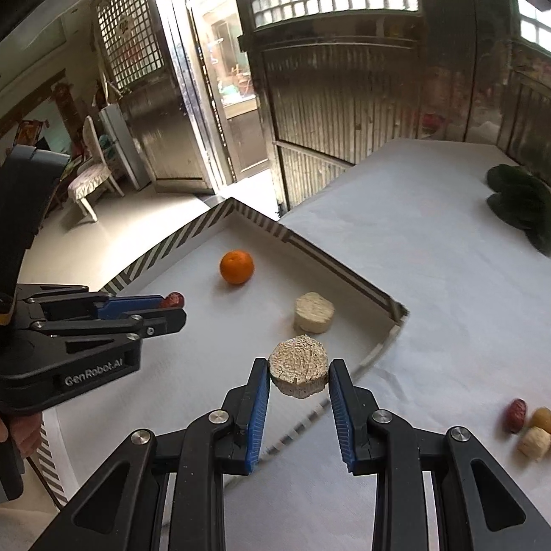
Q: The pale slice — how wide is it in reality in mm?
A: ~27 millimeters
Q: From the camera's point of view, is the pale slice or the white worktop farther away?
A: the white worktop
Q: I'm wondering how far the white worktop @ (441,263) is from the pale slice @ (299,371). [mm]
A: ~200 millimeters
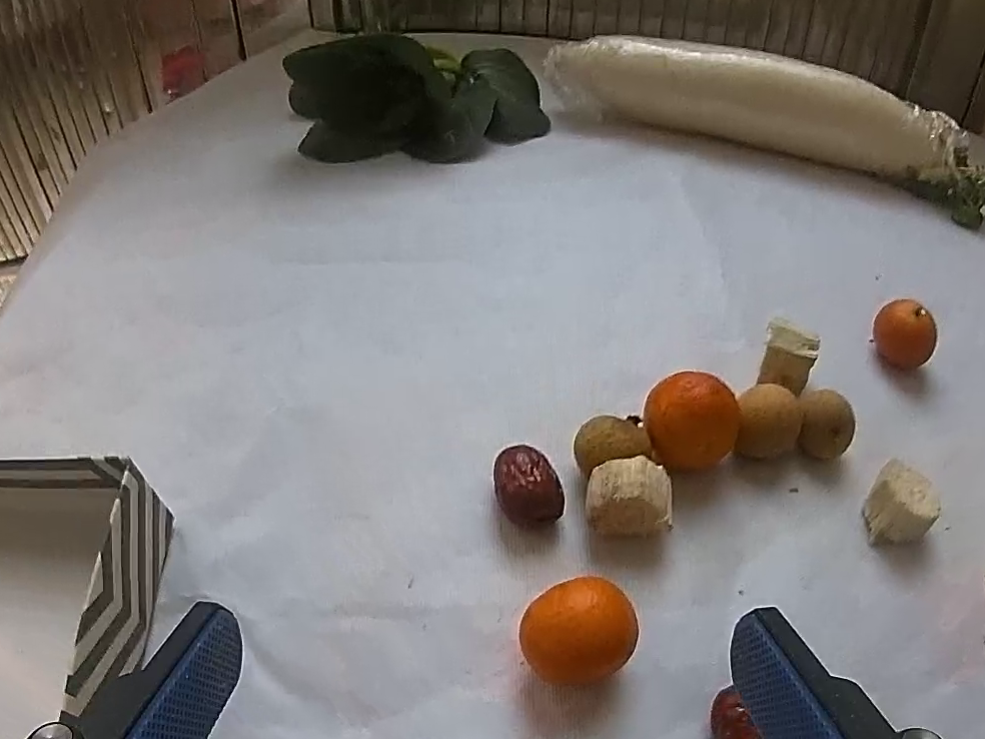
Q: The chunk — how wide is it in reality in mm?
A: ~27 millimeters
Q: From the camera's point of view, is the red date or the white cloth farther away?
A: the white cloth
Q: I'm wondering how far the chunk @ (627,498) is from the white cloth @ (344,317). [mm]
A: ~148 millimeters
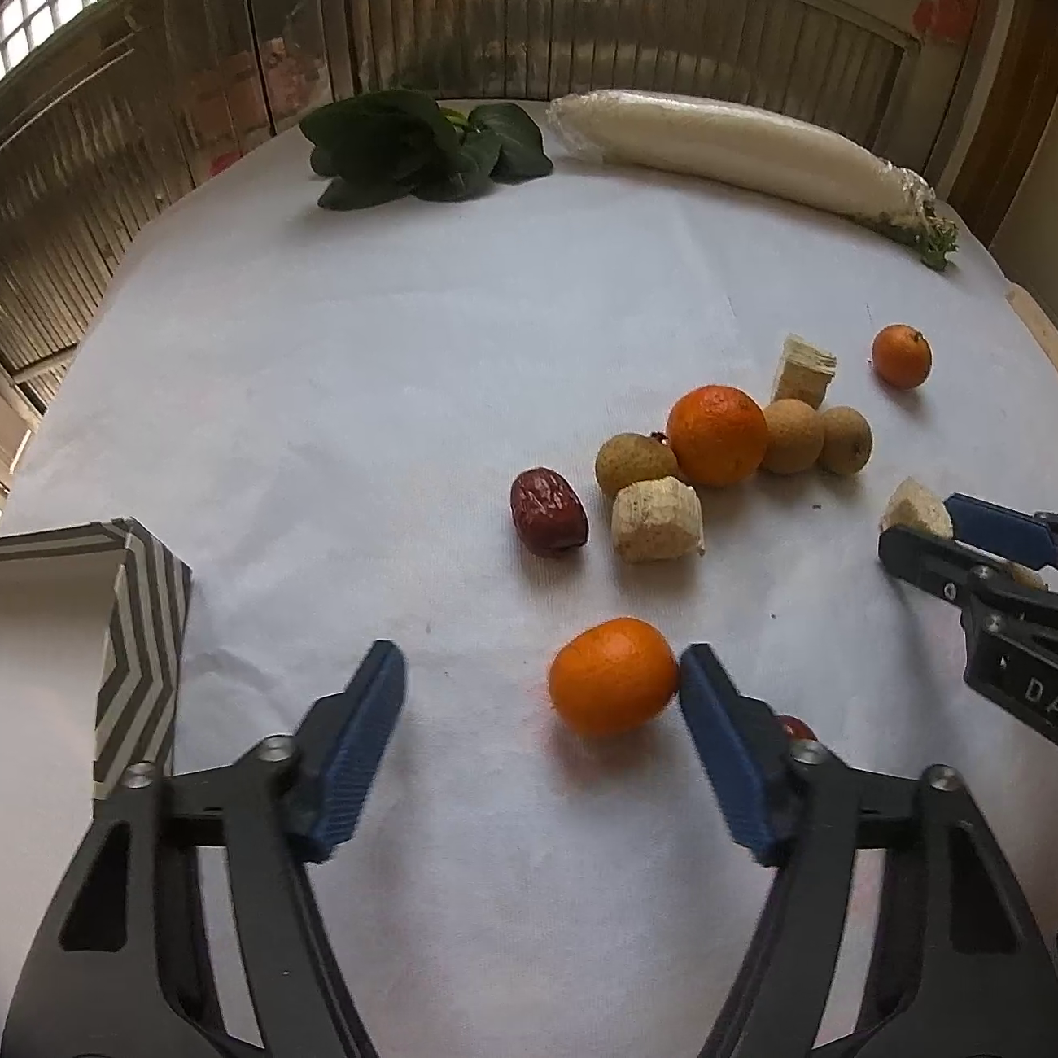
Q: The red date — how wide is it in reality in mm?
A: ~20 millimeters
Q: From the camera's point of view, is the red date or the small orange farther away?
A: the red date
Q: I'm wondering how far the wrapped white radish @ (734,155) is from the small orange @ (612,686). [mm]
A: ~358 millimeters
